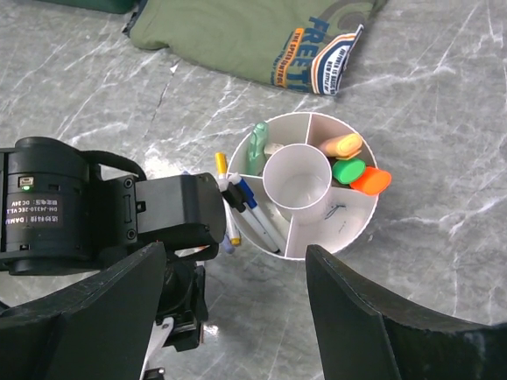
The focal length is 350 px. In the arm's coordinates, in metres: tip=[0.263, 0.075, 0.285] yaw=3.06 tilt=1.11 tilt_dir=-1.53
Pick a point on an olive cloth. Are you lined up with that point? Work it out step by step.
Olive cloth: pixel (292, 44)
Spot straight below the gripper: (299, 272)
Offset right in the image ≈ 0.002 m
Offset up in the image ≈ 0.291 m
Image right, in the arm's axes = (cos(yaw), sin(yaw)) = (cos(3.06), sin(3.06)) = (-0.997, 0.082)
Image up, in the arm's axes = (-sin(yaw), cos(yaw)) = (-0.082, -0.997)
Move = offset right × image right + offset up × image up = 0.002 × (-0.997, 0.082) + 0.291 × (-0.082, -0.997) = (-0.026, -0.290) m
Goal = tip + move = (0.263, 0.075) + (-0.026, -0.290) = (0.237, -0.215) m
Distance to move = √((-0.026)² + (-0.290)²) = 0.291 m
Lined up (within 0.02 m)? 0.291 ≥ 0.02, so no
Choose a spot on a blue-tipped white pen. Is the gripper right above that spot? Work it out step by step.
Blue-tipped white pen: pixel (237, 181)
Spot straight below the gripper: (299, 272)
Offset right in the image ≈ -0.049 m
Offset up in the image ≈ 0.086 m
Image right, in the arm's axes = (cos(yaw), sin(yaw)) = (cos(3.06), sin(3.06)) = (-0.997, 0.082)
Image up, in the arm's axes = (-sin(yaw), cos(yaw)) = (-0.082, -0.997)
Move = offset right × image right + offset up × image up = -0.049 × (-0.997, 0.082) + 0.086 × (-0.082, -0.997) = (0.042, -0.090) m
Goal = tip + move = (0.263, 0.075) + (0.042, -0.090) = (0.305, -0.015) m
Distance to move = √(0.042² + (-0.090)²) = 0.099 m
Lined up (within 0.02 m)? 0.099 ≥ 0.02, so no
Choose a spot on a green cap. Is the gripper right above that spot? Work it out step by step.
Green cap: pixel (347, 171)
Spot straight below the gripper: (299, 272)
Offset right in the image ≈ 0.056 m
Offset up in the image ≈ 0.082 m
Image right, in the arm's axes = (cos(yaw), sin(yaw)) = (cos(3.06), sin(3.06)) = (-0.997, 0.082)
Image up, in the arm's axes = (-sin(yaw), cos(yaw)) = (-0.082, -0.997)
Move = offset right × image right + offset up × image up = 0.056 × (-0.997, 0.082) + 0.082 × (-0.082, -0.997) = (-0.063, -0.077) m
Goal = tip + move = (0.263, 0.075) + (-0.063, -0.077) = (0.200, -0.002) m
Distance to move = √((-0.063)² + (-0.077)²) = 0.099 m
Lined up (within 0.02 m)? 0.099 ≥ 0.02, so no
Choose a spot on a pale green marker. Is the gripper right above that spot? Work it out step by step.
Pale green marker: pixel (259, 136)
Spot straight below the gripper: (299, 272)
Offset right in the image ≈ -0.026 m
Offset up in the image ≈ 0.131 m
Image right, in the arm's axes = (cos(yaw), sin(yaw)) = (cos(3.06), sin(3.06)) = (-0.997, 0.082)
Image up, in the arm's axes = (-sin(yaw), cos(yaw)) = (-0.082, -0.997)
Move = offset right × image right + offset up × image up = -0.026 × (-0.997, 0.082) + 0.131 × (-0.082, -0.997) = (0.015, -0.133) m
Goal = tip + move = (0.263, 0.075) + (0.015, -0.133) = (0.278, -0.058) m
Distance to move = √(0.015² + (-0.133)²) = 0.134 m
Lined up (within 0.02 m)? 0.134 ≥ 0.02, so no
